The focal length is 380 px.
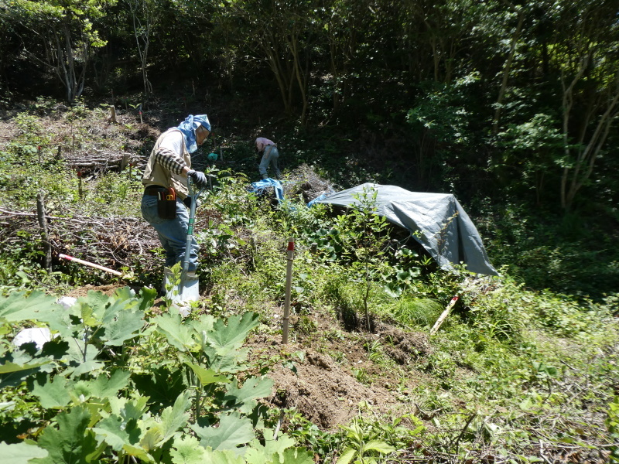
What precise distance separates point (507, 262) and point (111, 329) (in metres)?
6.71

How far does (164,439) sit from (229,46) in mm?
14513

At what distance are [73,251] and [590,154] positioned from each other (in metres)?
10.1

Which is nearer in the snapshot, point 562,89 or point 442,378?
point 442,378

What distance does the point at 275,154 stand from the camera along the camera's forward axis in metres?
9.52

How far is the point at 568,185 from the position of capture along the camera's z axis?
28.0ft

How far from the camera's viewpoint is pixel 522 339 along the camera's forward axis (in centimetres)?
395

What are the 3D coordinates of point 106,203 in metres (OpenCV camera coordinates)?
(-3.19, -0.46, 5.96)

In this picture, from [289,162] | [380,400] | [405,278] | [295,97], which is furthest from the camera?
[295,97]

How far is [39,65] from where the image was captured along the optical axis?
15.7 metres

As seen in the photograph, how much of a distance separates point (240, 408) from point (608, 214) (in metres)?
9.48

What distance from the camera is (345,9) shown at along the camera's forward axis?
433 inches

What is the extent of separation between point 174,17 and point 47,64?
4947 millimetres

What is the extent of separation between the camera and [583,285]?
232 inches

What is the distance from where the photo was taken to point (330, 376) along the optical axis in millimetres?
2885

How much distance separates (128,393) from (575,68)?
10783mm

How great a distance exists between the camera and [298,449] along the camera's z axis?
1099mm

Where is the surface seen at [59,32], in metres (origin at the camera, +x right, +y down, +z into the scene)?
(-9.02, -7.23, 13.73)

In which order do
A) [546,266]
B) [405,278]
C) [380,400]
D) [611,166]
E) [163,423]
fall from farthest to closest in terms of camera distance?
[611,166] → [546,266] → [405,278] → [380,400] → [163,423]

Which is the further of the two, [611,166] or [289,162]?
[289,162]

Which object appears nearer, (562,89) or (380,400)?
(380,400)

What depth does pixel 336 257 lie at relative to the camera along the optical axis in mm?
5191

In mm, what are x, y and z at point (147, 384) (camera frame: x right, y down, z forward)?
(-587, 553, 1375)
